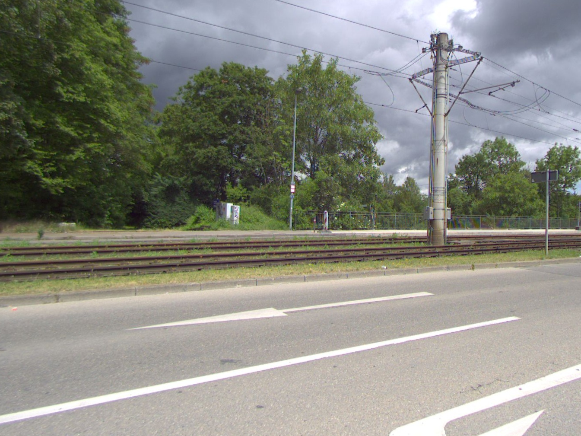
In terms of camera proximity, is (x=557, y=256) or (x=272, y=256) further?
(x=557, y=256)

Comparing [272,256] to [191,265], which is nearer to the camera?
[191,265]

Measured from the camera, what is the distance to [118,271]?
9.08 m

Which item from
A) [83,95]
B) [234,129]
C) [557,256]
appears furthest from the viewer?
[234,129]

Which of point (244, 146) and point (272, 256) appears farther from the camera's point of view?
point (244, 146)

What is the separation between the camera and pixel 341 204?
28204 mm

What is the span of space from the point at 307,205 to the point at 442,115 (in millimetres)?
11277

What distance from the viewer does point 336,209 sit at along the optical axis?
27.8 m

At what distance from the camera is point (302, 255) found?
12328mm

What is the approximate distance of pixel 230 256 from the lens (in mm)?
11750

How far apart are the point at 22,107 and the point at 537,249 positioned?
20.5m

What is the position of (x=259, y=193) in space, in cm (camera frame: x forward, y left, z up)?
(3160, 218, 170)

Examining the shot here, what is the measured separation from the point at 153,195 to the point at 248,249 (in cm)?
2267

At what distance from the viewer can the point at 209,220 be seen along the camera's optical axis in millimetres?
28749

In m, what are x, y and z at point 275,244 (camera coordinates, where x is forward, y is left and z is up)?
(14.60, 0.49, -0.86)

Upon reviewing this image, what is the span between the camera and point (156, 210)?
34.8 metres

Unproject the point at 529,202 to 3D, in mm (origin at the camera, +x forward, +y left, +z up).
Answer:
(42501, -25111, 1538)

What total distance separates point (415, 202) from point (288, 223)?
1522 inches

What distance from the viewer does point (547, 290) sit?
7620 millimetres

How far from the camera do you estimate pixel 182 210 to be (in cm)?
3589

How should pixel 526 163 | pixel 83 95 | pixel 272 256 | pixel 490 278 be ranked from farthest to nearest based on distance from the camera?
pixel 526 163, pixel 83 95, pixel 272 256, pixel 490 278

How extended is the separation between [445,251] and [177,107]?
37184 millimetres

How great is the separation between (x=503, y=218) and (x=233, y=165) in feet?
96.0
